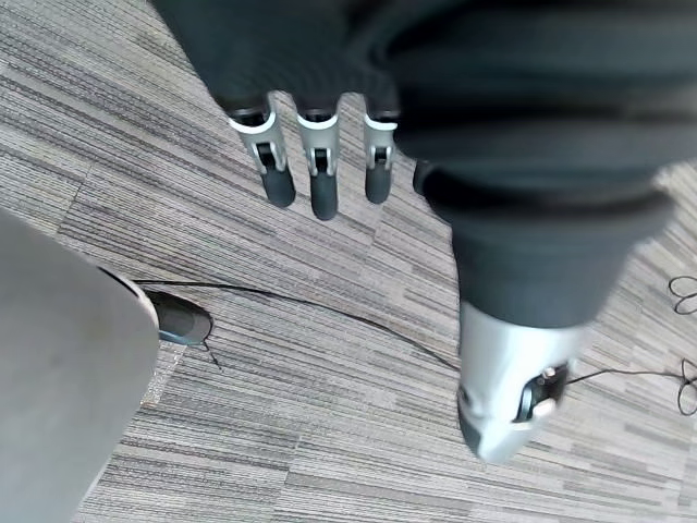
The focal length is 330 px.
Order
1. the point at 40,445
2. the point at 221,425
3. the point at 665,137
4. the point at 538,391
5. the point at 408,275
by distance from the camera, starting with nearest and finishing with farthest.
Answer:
the point at 665,137
the point at 538,391
the point at 40,445
the point at 221,425
the point at 408,275

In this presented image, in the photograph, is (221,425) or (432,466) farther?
(432,466)

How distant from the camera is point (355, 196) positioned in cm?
65.9

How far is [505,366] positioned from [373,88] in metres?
0.070

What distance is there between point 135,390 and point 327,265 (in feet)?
1.485

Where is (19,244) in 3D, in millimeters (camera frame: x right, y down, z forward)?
(-145, -11, 141)

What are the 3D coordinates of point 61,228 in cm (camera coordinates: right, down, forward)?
(-43.2, -6.1, 48.3)

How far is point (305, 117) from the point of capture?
0.128 m

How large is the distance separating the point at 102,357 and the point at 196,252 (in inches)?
16.29

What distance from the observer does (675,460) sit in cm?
107.8

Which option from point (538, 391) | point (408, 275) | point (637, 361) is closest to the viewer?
point (538, 391)

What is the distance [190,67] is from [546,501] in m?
1.229

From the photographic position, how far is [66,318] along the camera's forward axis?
0.150m

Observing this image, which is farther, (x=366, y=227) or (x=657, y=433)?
(x=657, y=433)

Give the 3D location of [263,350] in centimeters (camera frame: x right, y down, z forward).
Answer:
(-17.0, 14.3, 59.3)

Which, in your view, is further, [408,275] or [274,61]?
[408,275]

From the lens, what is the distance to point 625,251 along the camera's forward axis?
0.188 ft

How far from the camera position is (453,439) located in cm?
74.2

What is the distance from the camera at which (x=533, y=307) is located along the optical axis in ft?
0.221

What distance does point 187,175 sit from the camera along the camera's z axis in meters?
0.544

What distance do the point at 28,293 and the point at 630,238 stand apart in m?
0.197

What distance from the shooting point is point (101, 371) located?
0.166 metres

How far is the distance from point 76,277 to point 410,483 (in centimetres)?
74.1
